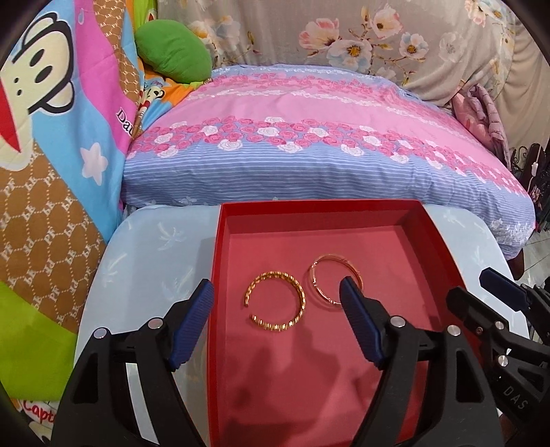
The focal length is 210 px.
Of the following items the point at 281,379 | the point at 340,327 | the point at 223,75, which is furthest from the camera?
the point at 223,75

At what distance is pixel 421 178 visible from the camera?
29.6cm

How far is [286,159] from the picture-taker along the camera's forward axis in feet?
0.952

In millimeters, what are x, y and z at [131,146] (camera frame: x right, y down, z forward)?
(-274, -147, 318)

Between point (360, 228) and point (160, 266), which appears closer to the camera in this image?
point (160, 266)

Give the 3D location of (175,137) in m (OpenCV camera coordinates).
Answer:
(-0.180, -0.155, 0.329)

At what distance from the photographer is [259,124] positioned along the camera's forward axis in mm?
361

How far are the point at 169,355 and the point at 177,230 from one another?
0.683 ft

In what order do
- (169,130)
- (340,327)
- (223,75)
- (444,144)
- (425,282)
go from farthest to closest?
(223,75) → (444,144) → (169,130) → (425,282) → (340,327)

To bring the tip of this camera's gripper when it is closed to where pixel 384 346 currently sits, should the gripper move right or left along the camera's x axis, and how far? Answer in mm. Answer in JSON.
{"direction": "right", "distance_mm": 41}

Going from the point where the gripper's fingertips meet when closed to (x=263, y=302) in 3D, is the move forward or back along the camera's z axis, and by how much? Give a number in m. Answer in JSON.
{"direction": "forward", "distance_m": 0.060}

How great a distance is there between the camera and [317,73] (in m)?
0.716

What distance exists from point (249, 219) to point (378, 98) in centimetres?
70.2

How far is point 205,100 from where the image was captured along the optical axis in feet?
1.518

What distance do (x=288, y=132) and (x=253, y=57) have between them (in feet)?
2.408

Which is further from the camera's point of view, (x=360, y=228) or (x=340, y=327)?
(x=360, y=228)

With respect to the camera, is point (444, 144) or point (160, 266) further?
point (444, 144)

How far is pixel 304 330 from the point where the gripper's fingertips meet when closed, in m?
0.080

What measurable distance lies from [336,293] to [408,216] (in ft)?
0.478

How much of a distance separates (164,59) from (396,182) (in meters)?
0.701

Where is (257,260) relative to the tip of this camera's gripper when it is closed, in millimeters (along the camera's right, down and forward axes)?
(-18, 5, 89)

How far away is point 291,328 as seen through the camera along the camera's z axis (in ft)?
0.572

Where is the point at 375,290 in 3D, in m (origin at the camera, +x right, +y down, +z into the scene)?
(0.106, 0.071, 0.198)

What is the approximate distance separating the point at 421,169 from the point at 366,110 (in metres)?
0.275

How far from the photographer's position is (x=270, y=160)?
289mm

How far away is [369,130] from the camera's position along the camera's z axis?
1.247ft

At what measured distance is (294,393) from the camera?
0.134 metres
